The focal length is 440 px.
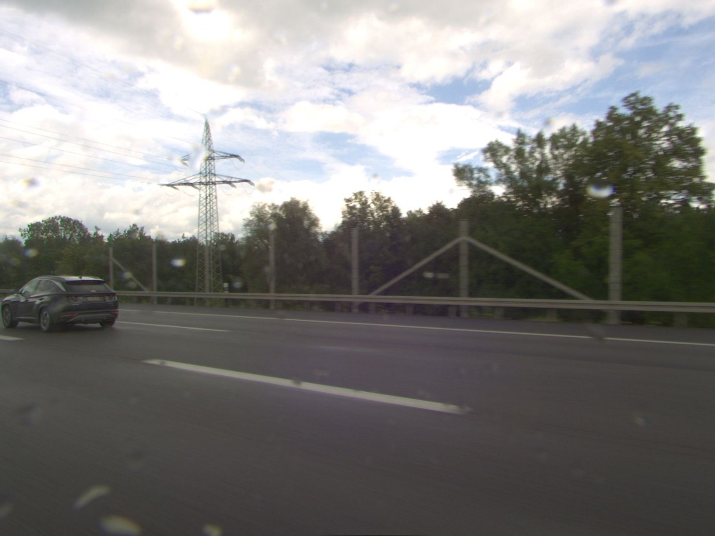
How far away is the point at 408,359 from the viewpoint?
8203mm

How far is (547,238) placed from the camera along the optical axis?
36.4m

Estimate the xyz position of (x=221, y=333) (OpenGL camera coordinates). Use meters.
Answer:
(-3.80, -1.76, -12.39)

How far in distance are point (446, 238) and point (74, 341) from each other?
39974 millimetres

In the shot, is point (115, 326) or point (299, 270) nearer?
point (115, 326)

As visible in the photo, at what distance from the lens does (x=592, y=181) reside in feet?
115

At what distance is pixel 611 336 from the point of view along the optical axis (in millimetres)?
11462

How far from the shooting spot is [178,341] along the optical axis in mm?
10764

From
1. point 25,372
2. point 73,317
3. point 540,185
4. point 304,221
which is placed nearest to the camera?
point 25,372

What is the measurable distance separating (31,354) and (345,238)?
145 feet

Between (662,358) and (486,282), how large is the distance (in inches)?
1234

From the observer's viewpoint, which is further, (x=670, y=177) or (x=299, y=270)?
(x=299, y=270)

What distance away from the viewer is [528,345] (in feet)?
32.0

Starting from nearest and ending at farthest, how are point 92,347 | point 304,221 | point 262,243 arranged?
point 92,347, point 262,243, point 304,221

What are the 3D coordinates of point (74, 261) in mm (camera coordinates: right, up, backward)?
(-51491, 1118, -81730)

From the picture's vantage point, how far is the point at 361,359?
8.09 m

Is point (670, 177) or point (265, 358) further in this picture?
point (670, 177)

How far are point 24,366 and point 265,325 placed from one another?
7030mm

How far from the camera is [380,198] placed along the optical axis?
2156 inches

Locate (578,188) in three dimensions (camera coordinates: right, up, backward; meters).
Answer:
(20.27, 7.00, -39.81)

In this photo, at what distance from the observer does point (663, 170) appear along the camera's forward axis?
108 ft

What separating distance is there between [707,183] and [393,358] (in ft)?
130

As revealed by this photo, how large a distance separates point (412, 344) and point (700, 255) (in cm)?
2978
